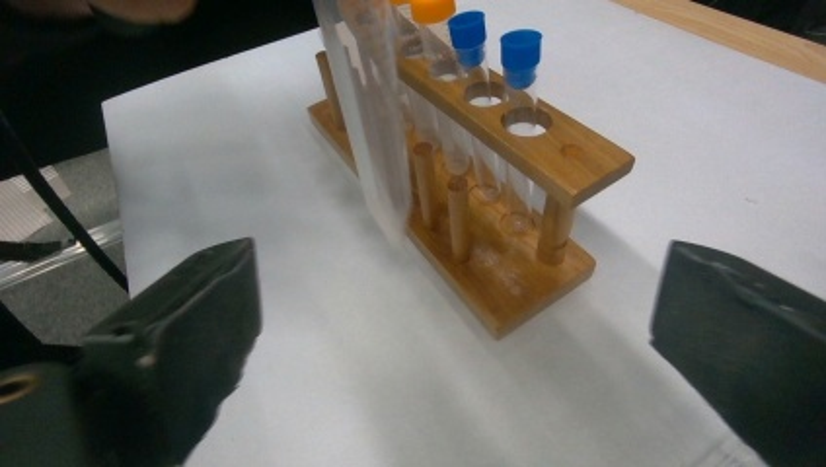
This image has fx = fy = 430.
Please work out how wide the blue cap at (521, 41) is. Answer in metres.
0.015 metres.

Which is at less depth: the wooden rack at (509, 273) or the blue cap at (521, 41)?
The blue cap.

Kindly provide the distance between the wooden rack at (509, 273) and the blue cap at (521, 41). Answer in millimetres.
112 millimetres.

